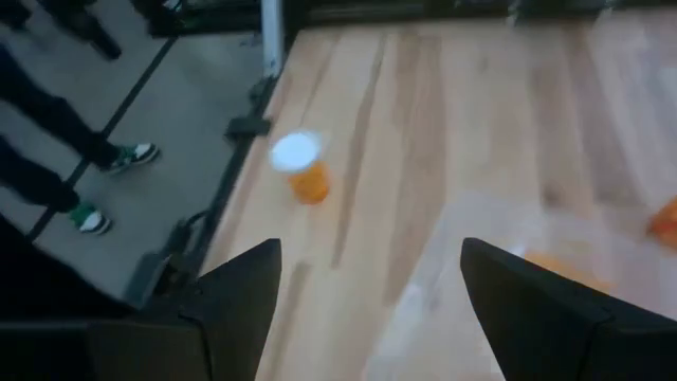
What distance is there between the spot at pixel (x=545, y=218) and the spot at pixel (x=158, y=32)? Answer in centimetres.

65.0 cm

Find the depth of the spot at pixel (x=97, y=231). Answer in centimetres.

145.2 cm

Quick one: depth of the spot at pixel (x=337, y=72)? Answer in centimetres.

46.6 cm

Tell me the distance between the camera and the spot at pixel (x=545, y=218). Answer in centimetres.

30.5 cm

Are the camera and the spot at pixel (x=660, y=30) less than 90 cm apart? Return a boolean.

true

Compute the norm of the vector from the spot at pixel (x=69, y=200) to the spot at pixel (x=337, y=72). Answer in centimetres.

152.3 cm

